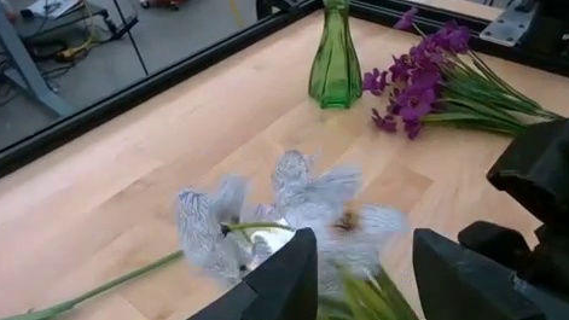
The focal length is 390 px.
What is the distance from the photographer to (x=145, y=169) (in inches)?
16.27

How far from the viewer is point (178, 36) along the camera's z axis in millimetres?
2752

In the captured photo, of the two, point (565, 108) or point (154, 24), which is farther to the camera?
point (154, 24)

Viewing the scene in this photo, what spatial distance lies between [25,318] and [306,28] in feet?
1.745

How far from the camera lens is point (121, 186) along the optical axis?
1.303 feet

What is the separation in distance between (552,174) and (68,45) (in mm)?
2970

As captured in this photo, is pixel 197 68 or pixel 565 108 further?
pixel 197 68

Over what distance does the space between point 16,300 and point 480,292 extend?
351mm

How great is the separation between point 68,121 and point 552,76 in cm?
59.9

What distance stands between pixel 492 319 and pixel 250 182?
1.094ft

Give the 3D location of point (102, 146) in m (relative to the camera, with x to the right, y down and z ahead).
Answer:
(-0.195, -0.014, 0.447)

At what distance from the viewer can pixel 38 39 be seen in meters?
2.516

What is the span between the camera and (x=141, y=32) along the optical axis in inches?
112.28

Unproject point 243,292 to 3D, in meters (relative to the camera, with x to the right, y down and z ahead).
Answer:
(-0.007, 0.023, 0.069)

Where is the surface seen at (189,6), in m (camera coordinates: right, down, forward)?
(-0.720, -1.174, 3.166)

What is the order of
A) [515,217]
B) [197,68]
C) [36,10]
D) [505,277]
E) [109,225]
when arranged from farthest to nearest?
[36,10]
[197,68]
[109,225]
[515,217]
[505,277]

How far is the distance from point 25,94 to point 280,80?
7.223 feet

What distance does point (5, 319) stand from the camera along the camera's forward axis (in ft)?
0.977

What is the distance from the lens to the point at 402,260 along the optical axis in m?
0.303

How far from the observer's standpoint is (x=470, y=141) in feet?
1.333

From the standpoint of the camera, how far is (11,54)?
1989 mm

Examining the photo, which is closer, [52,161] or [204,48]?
[52,161]

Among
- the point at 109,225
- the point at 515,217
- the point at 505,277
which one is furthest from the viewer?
the point at 109,225
